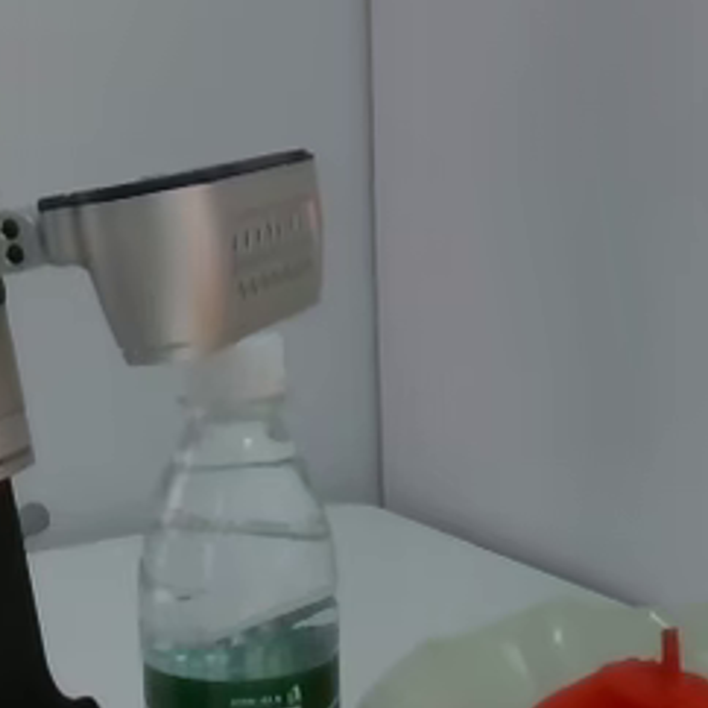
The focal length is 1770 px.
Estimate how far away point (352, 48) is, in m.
1.055
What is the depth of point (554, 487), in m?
0.916
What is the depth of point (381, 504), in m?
1.103
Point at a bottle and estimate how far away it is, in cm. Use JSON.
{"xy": [238, 577], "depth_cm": 51.6}
